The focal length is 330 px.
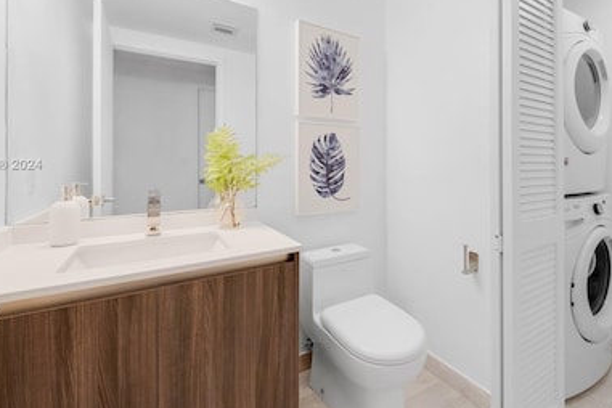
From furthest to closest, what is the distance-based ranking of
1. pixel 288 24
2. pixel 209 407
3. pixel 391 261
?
pixel 391 261
pixel 288 24
pixel 209 407

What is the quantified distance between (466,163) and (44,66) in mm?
1885

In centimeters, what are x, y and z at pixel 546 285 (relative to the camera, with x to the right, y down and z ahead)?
(95, 31, 122)

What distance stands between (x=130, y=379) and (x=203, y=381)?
21 cm

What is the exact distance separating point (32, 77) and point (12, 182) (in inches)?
15.7

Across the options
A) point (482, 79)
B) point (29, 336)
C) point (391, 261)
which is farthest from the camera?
point (391, 261)

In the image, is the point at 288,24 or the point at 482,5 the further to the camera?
the point at 288,24

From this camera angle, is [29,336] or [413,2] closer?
[29,336]

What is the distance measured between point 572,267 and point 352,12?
188cm

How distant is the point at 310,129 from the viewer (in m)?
1.89

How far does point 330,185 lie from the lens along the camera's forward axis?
1991mm

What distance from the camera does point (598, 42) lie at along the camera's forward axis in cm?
151

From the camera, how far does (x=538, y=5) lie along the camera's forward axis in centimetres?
105

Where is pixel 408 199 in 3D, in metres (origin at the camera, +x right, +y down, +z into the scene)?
(0.67, -0.04, 2.03)

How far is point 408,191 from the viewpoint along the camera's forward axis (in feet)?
6.65

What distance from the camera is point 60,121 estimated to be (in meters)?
1.45

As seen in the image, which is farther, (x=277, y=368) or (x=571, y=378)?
(x=571, y=378)

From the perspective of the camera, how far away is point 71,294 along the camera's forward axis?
40.7 inches

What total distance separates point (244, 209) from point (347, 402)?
101cm

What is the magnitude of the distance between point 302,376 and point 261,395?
2.59 ft

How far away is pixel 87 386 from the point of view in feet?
3.49

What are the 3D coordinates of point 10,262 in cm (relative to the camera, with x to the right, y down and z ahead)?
(-90, 16, 123)

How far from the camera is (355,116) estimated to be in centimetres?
201
